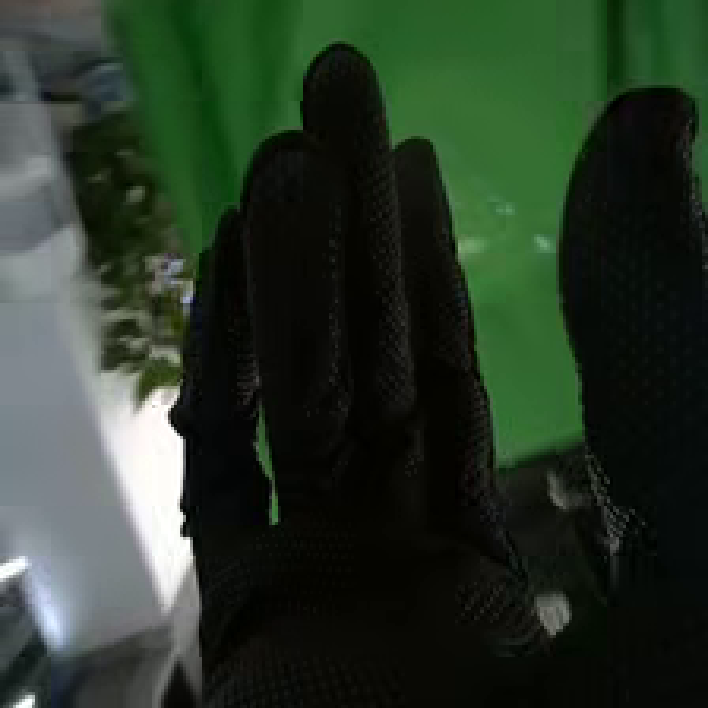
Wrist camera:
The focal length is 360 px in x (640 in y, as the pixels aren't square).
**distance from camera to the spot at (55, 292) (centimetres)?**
Close to 214.0 cm.

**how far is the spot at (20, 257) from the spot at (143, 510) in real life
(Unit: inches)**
The distance is about 46.1 in.

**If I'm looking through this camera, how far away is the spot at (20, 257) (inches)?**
About 82.1 in.

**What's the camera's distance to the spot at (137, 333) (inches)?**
Around 96.9 in.

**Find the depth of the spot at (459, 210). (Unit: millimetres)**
About 1204 mm from the camera.

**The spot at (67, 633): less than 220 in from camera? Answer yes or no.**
Yes.

